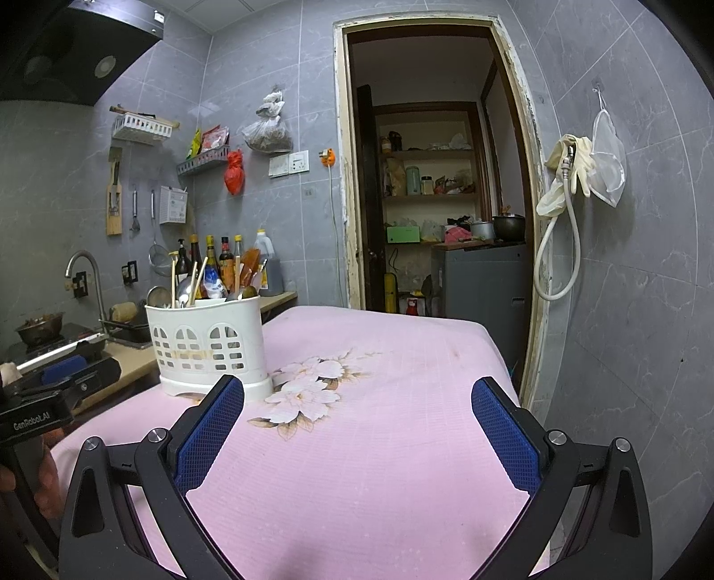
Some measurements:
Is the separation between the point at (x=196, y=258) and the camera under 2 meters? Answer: Yes
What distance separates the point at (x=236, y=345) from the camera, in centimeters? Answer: 30.4 centimeters
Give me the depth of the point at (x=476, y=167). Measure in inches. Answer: 72.9 inches
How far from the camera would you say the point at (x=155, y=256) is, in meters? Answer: 0.896 meters
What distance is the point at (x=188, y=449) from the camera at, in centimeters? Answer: 6.1 centimeters
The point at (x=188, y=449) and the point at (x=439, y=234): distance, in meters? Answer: 2.158 meters
